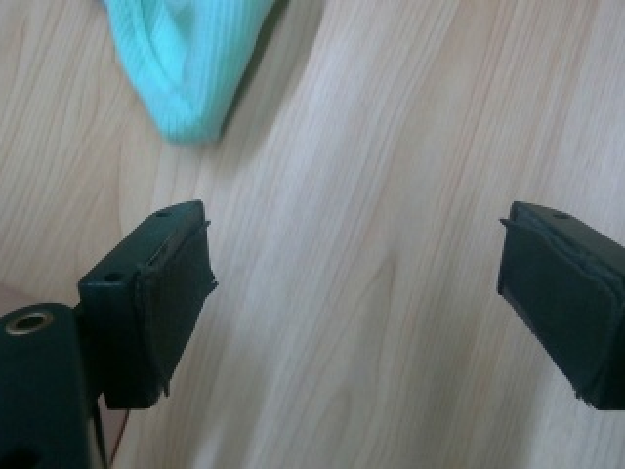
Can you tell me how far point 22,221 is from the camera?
0.684 feet

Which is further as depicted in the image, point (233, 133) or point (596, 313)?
point (233, 133)

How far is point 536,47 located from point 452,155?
0.05 m

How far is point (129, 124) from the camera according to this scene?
0.20 m

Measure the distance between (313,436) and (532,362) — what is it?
0.255 feet

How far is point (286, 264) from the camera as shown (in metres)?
0.16

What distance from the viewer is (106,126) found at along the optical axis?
204mm

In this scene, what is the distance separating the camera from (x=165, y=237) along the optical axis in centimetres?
8.7

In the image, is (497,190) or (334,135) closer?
(497,190)

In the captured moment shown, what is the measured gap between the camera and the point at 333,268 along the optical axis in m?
0.16

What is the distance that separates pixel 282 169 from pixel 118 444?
12.8cm

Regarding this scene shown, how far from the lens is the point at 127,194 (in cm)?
19.2

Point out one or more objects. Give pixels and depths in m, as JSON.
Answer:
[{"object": "cloth", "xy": [188, 59], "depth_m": 0.165}]

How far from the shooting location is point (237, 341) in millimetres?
163

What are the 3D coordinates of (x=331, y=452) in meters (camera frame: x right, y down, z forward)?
(0.007, 0.075, 0.146)

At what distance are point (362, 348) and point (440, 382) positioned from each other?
2.8cm

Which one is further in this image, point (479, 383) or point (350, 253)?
point (350, 253)

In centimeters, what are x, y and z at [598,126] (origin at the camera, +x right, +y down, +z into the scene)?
(9.6, -3.7, 13.9)
